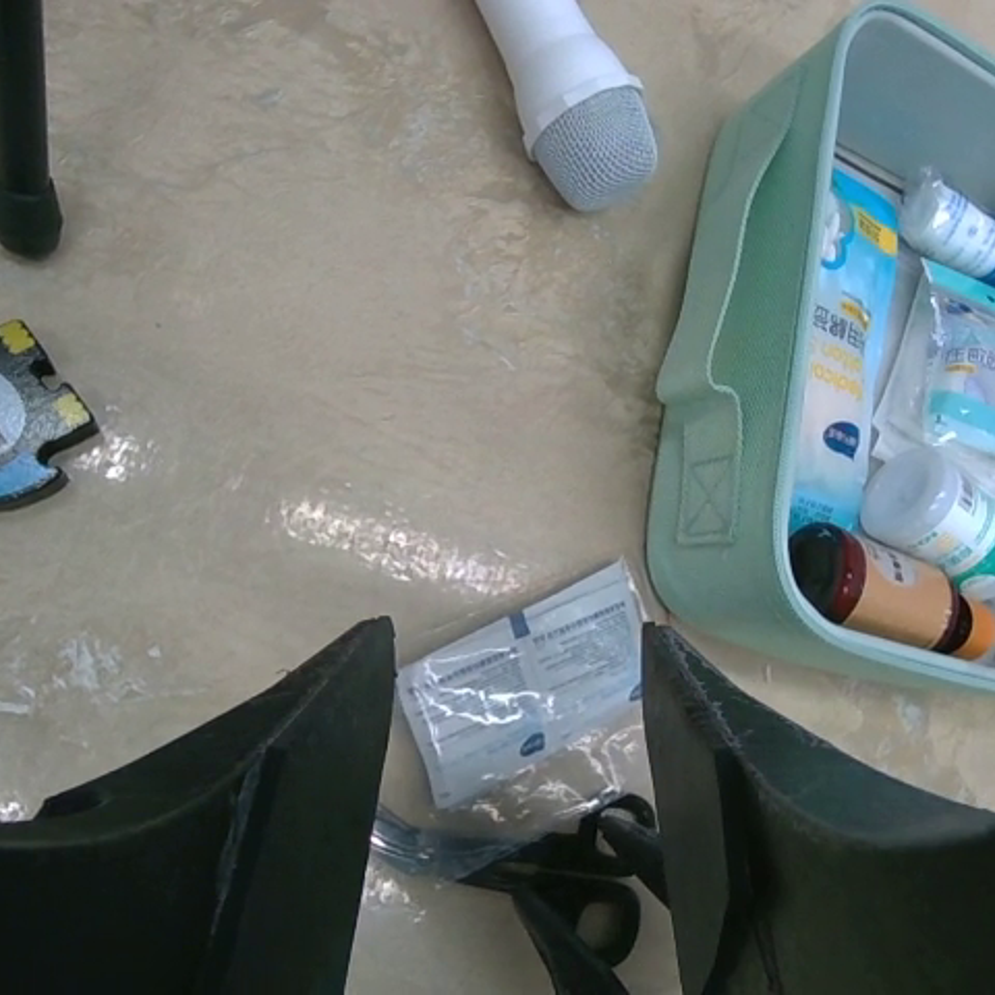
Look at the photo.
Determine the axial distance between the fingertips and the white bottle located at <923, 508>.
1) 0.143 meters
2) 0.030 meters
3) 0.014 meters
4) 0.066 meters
1)

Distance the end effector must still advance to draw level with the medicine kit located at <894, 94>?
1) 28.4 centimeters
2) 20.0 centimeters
1)

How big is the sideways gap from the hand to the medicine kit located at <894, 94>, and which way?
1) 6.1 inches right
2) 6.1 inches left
1)

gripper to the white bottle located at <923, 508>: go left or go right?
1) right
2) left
1)

